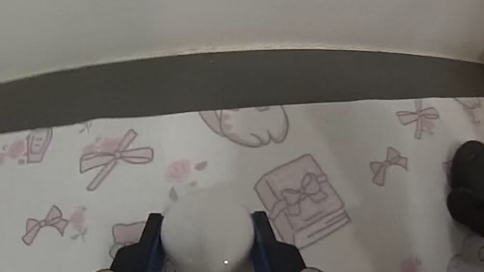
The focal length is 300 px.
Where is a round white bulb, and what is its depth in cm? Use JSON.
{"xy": [206, 231], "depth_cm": 10.4}
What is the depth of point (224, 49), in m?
0.187
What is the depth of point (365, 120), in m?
0.154
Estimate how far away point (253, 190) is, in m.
0.135
